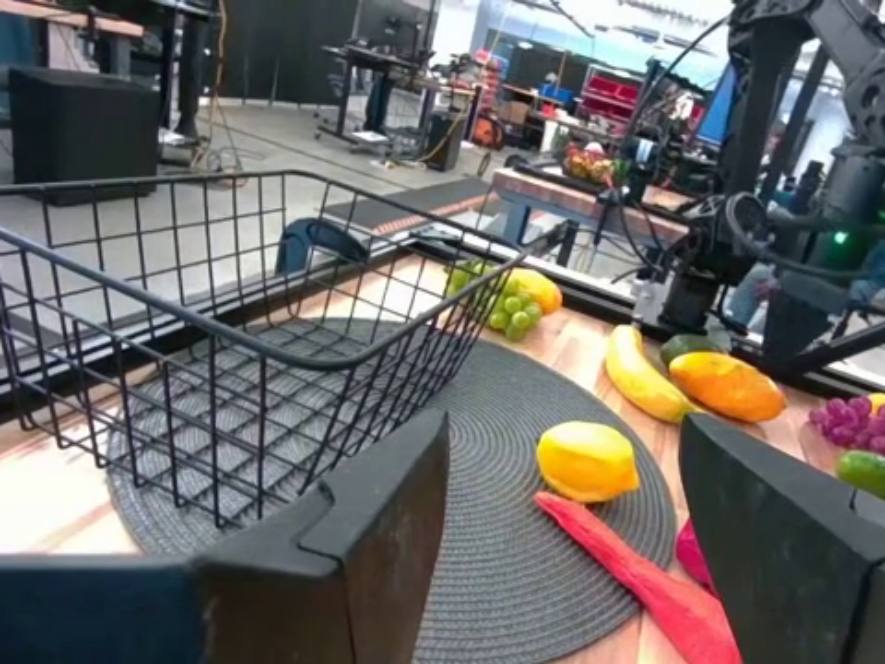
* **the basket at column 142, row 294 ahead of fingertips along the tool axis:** 13.6 centimetres
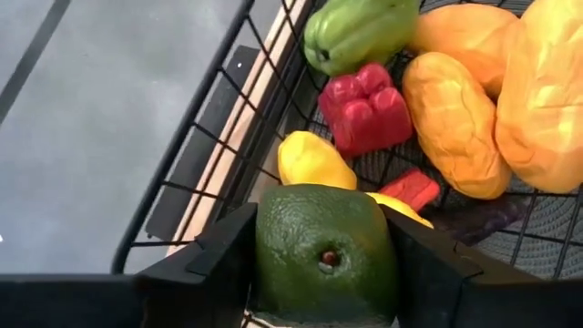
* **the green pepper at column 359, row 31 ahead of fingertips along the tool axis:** 10.2 centimetres
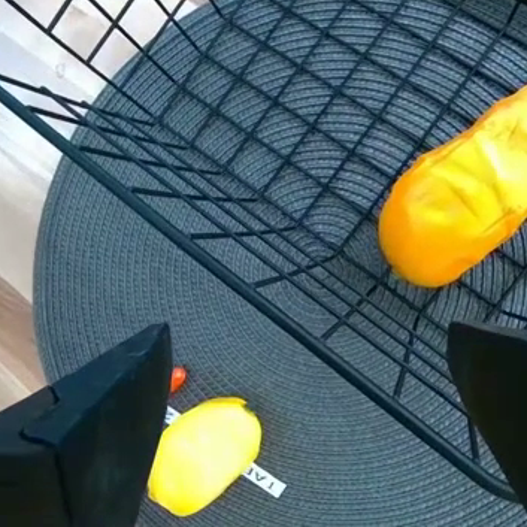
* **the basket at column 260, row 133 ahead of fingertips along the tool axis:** 21.0 centimetres
